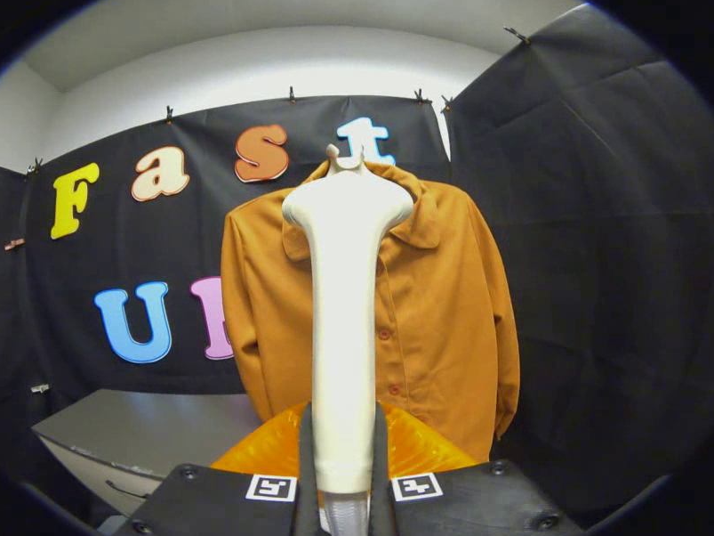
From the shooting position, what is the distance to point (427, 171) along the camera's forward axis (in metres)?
1.121

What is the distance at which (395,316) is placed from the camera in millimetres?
399

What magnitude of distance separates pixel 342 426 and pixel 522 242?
35.54 inches

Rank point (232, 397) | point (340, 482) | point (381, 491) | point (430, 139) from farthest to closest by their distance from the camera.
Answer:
point (430, 139) → point (232, 397) → point (340, 482) → point (381, 491)

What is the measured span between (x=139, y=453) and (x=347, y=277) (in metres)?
0.481

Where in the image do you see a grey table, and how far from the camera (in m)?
(152, 434), 0.327 m

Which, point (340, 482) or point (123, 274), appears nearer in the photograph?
point (340, 482)

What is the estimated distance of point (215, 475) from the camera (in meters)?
0.056

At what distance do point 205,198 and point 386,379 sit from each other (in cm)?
88.5

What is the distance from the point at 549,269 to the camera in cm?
70.9

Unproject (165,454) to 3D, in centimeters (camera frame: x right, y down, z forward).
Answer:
(-28.7, 32.0, 27.6)

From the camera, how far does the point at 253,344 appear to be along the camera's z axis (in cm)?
38.8

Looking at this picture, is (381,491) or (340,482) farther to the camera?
(340,482)

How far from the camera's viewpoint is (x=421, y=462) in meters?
0.076

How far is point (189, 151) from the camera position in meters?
0.877

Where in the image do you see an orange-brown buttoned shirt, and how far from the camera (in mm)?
(445,313), 411 mm

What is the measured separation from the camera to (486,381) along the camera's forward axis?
1.326 feet

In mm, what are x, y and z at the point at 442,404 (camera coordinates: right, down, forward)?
(134, 237, 387)

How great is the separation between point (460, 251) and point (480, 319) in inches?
4.87

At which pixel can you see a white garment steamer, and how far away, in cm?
(344, 305), 13.5 cm
